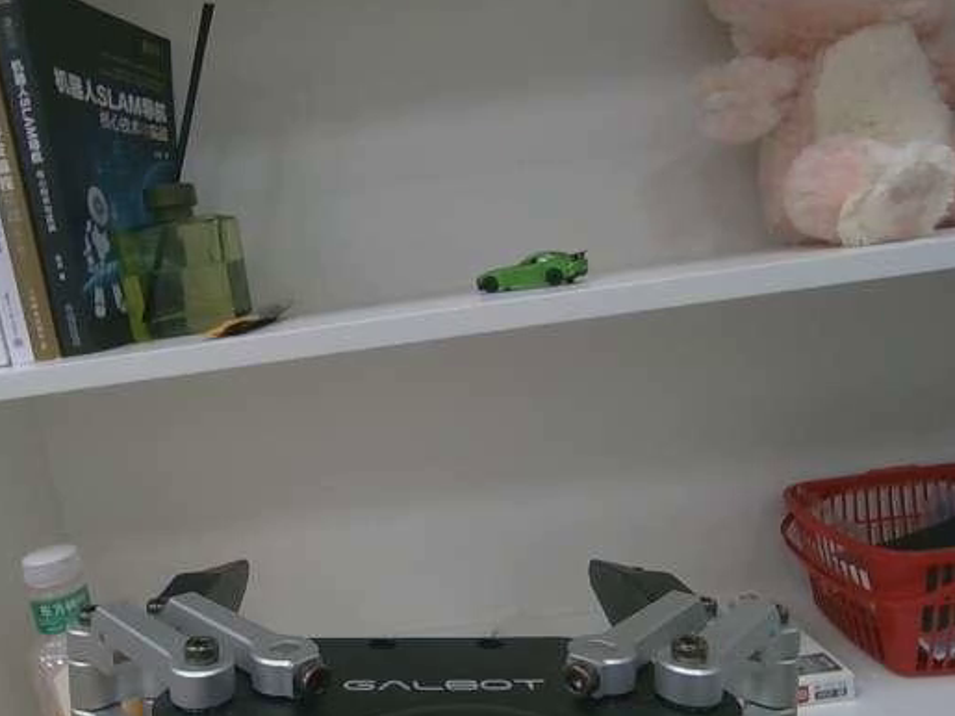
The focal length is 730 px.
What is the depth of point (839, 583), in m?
0.602
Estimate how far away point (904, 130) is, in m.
0.518
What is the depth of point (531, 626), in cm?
73.0
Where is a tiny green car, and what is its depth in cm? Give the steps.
Position in the image: (547, 268)
Opposite edges: (478, 279), (586, 263)
Size in pixels = sqrt((586 - 478)^2 + (279 - 263)^2) = 109 px
Actual size: about 7.9 cm
Depth = focal length * actual size / size in pixels = 730 * 7.9 / 109 = 52.9 cm
